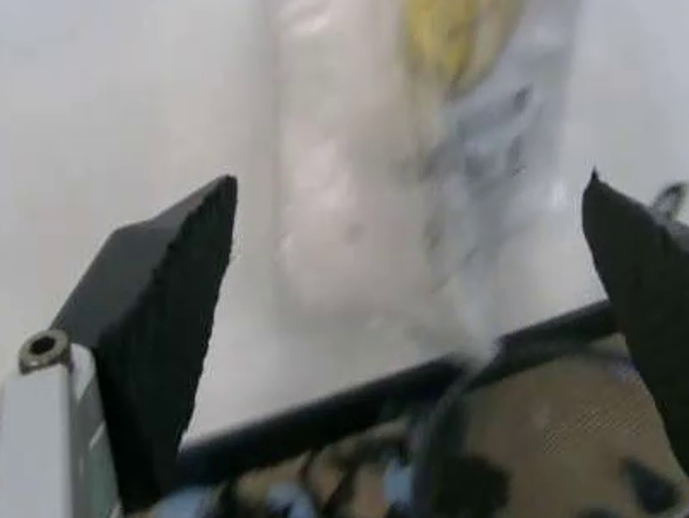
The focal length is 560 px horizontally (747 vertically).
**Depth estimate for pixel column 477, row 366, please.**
It's 68.5 cm away.

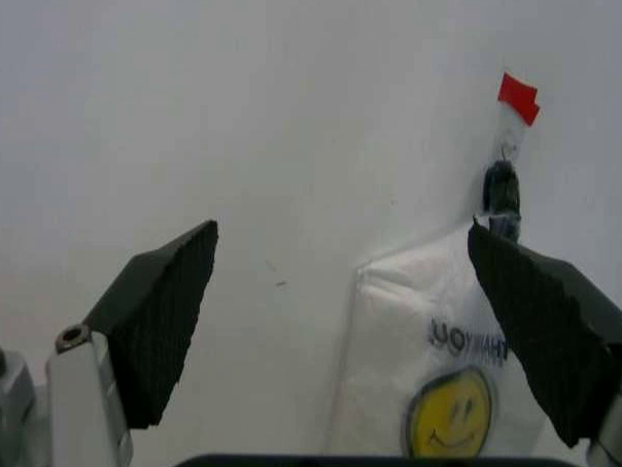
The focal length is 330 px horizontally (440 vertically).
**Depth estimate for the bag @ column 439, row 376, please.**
It's 36.8 cm away.

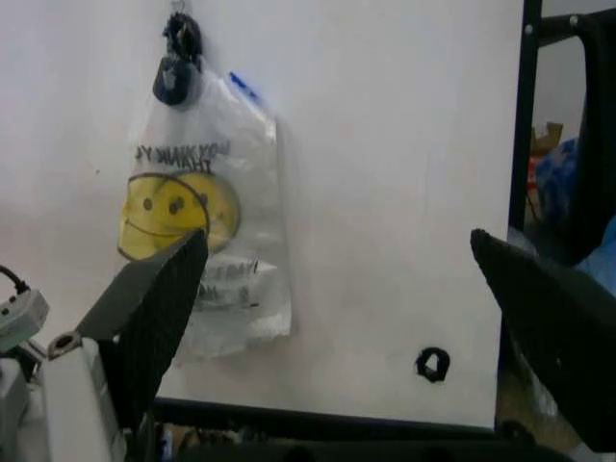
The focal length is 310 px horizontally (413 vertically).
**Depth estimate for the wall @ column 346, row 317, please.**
It's 57.0 cm away.

